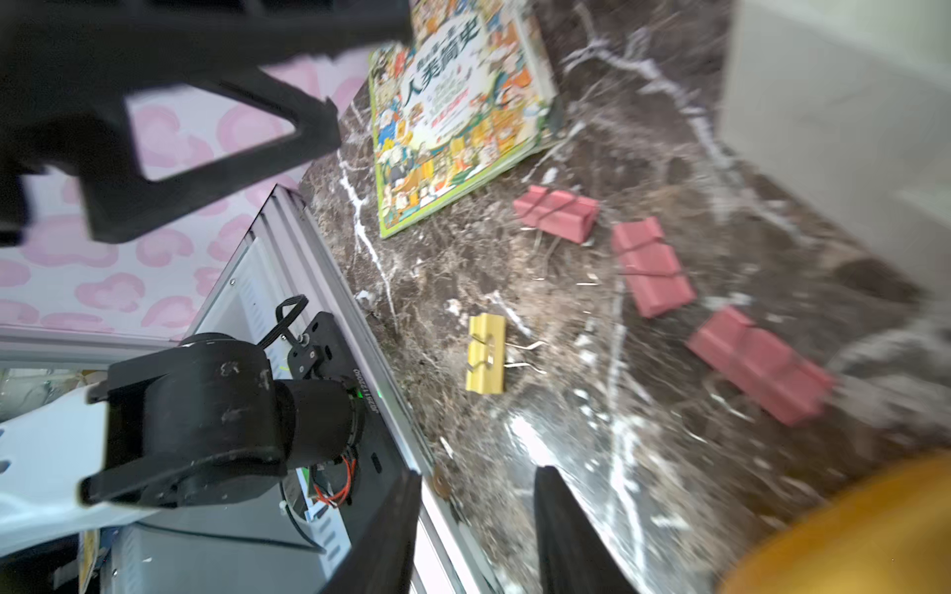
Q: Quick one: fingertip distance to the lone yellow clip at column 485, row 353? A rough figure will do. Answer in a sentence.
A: The lone yellow clip at column 485, row 353 is 13 cm away.
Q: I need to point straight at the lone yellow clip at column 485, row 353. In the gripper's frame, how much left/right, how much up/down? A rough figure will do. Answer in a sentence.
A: Go 1 cm to the right and 5 cm down.
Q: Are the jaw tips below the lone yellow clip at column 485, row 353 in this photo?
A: Yes.
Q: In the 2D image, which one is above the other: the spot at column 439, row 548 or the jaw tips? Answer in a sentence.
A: In the 2D image, the jaw tips are above the spot at column 439, row 548.
